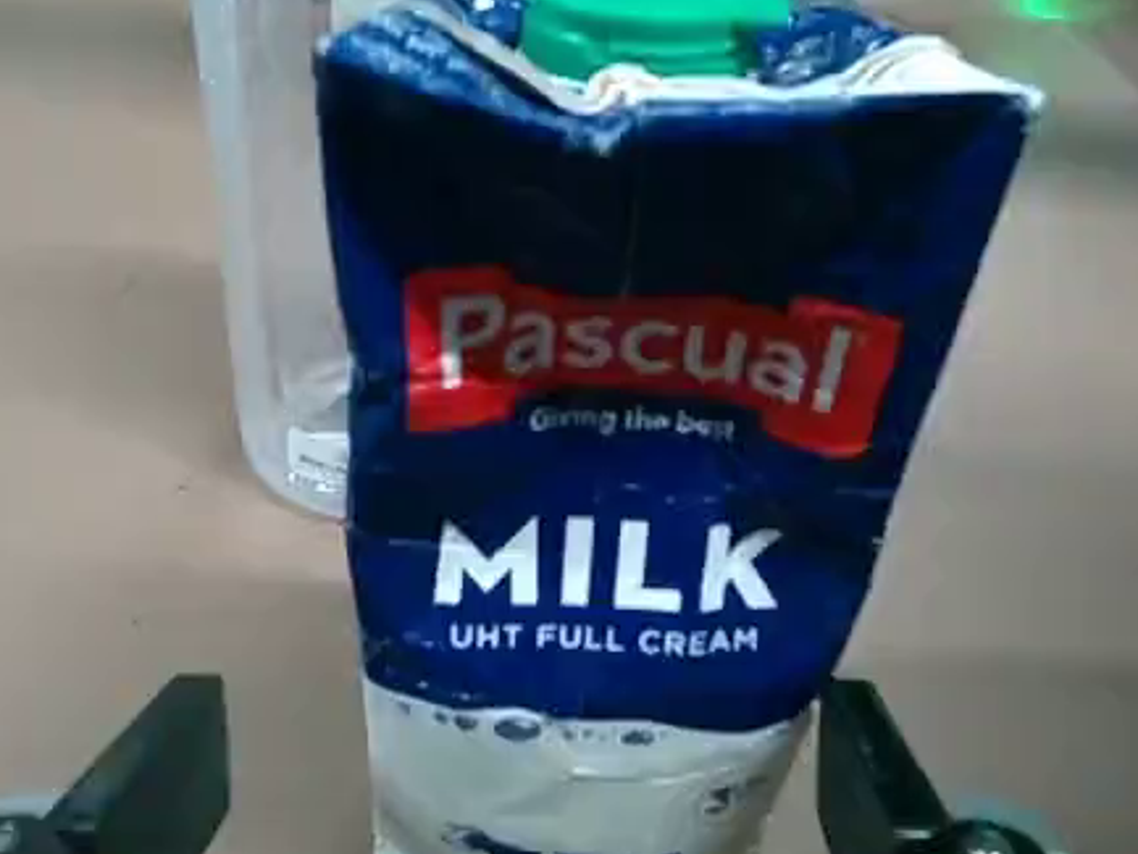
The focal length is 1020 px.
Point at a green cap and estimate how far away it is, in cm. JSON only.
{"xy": [592, 17], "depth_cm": 12.5}
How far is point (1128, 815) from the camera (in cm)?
26.2
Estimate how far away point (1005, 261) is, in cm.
49.9
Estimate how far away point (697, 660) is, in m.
0.137
